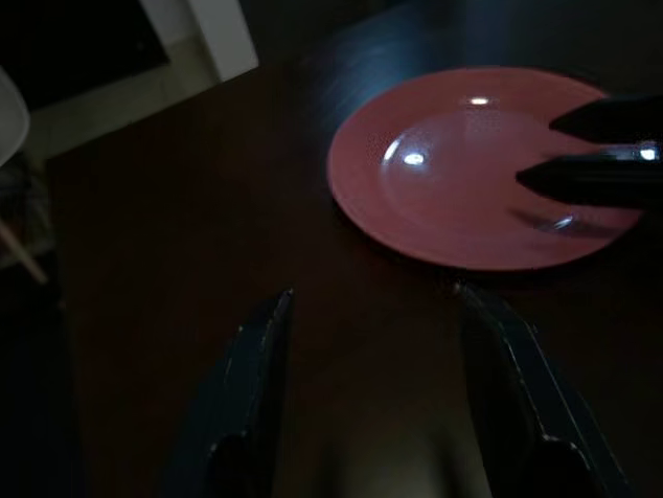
Which is further off, the plate at 449,176 or the spot at 166,368? Reply in plain English.
Answer: Probably the plate at 449,176.
distance from camera to the spot at 370,431? Reply in plain English.
Answer: It's 18.6 cm away.
Does the camera see the spot at 536,389 at a greater distance than the spot at 340,299? Return a boolean.
Answer: False
Determine whether the spot at 406,197 is positioned farther from the camera than the spot at 151,412. Return a boolean.
Answer: True
Tell me if the spot at 109,478 is beyond 7.8 cm from the camera. Return a boolean.
Answer: True
